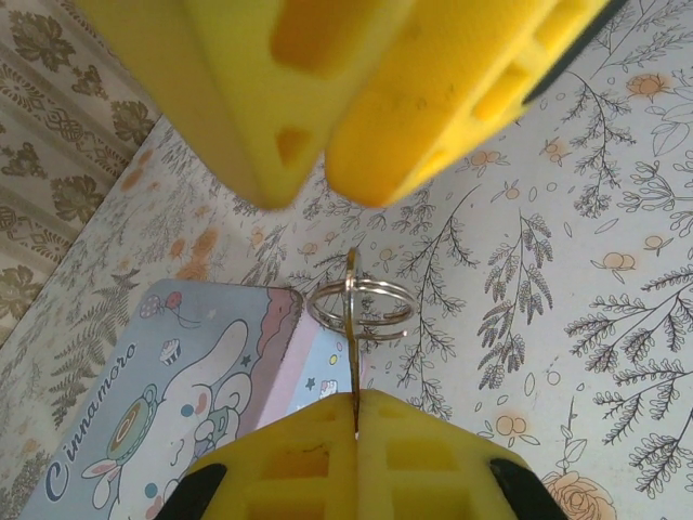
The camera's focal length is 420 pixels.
Depth order question: does the spot at pixel 73,251 come after the spot at pixel 515,232 going away from the camera? -> Yes.
camera to the spot at pixel 225,206 distance pls -> 416 millimetres.
Which is farther away in this picture, the spot at pixel 658,327 or the spot at pixel 23,464? -> The spot at pixel 23,464.
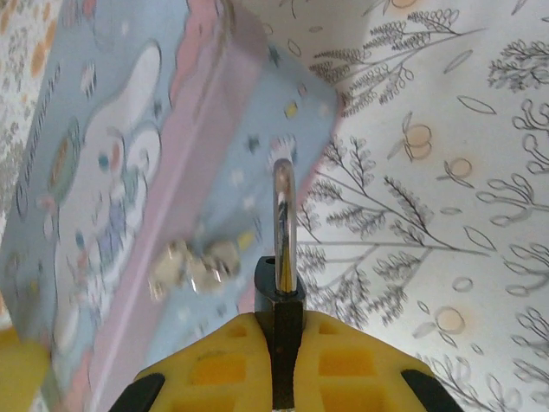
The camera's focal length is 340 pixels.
Depth order question: does the spot at pixel 0,272 come after the spot at pixel 158,182 going away from the camera? -> Yes.
camera to the shackle located at 285,214 distance pls -> 81 millimetres.
Which is farther away in this picture, the padlock located at 280,297 or the spot at pixel 22,86? -> The spot at pixel 22,86.
